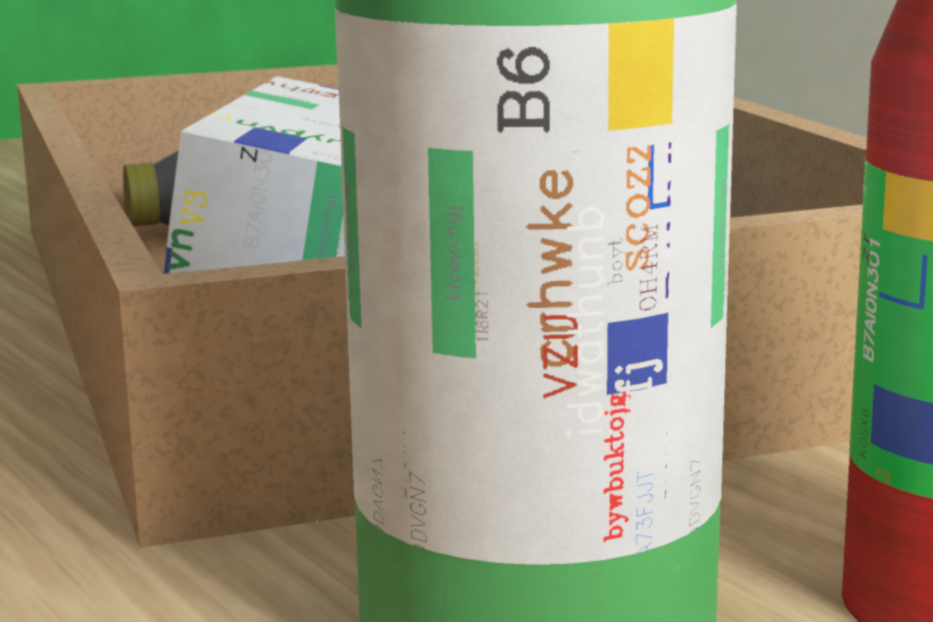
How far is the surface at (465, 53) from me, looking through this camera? about 12.6in
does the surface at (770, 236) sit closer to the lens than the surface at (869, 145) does no
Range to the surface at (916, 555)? about 15.2in
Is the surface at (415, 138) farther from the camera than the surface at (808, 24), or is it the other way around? the surface at (808, 24)
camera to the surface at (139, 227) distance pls about 31.9in
